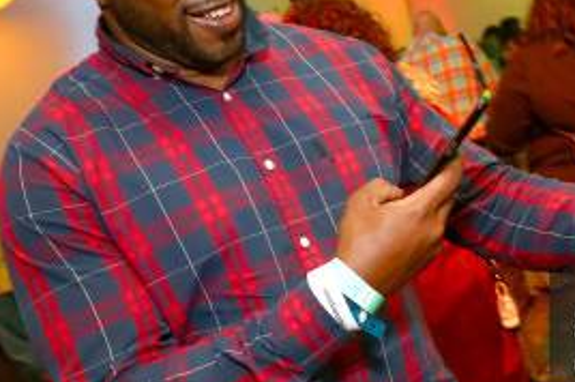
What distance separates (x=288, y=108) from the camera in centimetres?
131

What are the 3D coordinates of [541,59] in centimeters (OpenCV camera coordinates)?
(99, -52, 323)

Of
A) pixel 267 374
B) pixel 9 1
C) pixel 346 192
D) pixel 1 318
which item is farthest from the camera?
pixel 9 1

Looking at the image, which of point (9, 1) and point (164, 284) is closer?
point (164, 284)

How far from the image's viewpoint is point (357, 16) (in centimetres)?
293

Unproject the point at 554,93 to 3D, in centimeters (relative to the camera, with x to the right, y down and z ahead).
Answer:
(103, -38, 320)

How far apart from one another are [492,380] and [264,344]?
1608 millimetres

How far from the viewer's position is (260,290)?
1195 mm

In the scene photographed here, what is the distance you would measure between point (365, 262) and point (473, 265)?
1.45 metres

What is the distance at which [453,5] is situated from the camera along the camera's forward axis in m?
11.7

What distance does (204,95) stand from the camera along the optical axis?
4.23ft

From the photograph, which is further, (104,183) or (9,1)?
(9,1)

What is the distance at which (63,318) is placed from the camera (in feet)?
3.68

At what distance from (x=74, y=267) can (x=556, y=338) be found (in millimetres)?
2511

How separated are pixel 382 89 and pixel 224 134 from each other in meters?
0.31

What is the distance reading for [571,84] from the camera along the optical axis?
10.4 feet

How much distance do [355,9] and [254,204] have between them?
6.21ft

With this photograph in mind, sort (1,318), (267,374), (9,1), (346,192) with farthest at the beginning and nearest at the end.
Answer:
(9,1) > (1,318) > (346,192) > (267,374)

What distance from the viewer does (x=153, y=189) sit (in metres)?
1.19

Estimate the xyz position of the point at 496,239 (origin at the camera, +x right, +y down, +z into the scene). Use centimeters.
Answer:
(35, 8, 142)

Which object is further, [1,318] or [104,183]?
[1,318]

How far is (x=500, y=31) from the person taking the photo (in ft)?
28.8

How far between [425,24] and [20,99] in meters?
8.42
